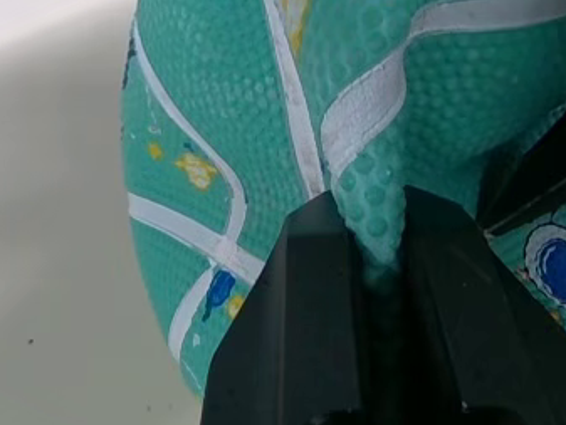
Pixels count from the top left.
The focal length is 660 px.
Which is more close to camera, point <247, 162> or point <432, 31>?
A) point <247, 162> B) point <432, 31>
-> B)
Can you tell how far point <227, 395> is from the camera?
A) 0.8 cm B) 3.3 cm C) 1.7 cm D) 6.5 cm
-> D)
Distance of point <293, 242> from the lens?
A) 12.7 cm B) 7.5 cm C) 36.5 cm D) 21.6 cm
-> B)
